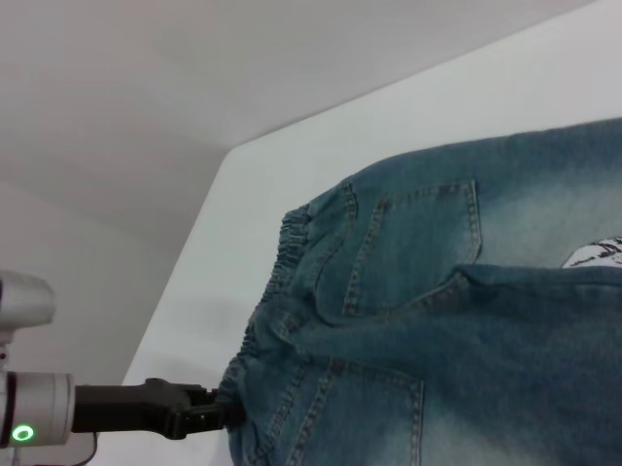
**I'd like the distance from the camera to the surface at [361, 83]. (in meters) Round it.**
0.66 meters

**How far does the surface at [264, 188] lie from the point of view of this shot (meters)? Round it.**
0.78 meters

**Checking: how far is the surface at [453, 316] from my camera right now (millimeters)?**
393 millimeters

